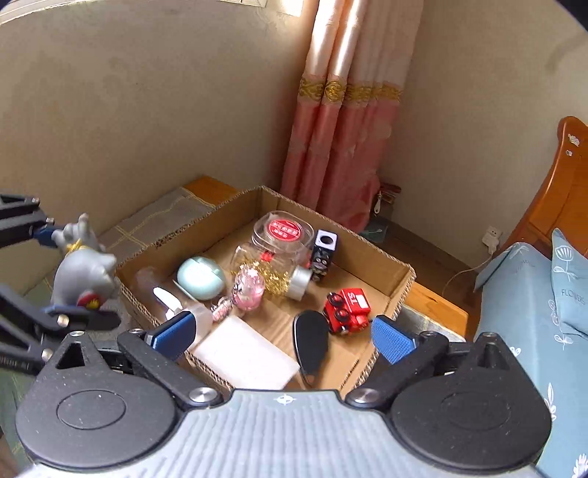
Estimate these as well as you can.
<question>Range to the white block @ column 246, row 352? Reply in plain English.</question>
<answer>About 23.4 centimeters.</answer>
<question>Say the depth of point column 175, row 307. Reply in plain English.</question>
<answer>Close to 25.4 centimeters.</answer>
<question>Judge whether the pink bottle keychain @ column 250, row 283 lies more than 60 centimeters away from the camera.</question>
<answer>Nope</answer>
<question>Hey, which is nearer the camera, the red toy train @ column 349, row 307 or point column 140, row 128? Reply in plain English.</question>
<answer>The red toy train @ column 349, row 307.</answer>
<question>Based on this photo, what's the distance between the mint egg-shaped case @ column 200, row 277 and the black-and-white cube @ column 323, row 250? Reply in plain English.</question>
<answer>About 15.2 centimeters, straight-line.</answer>
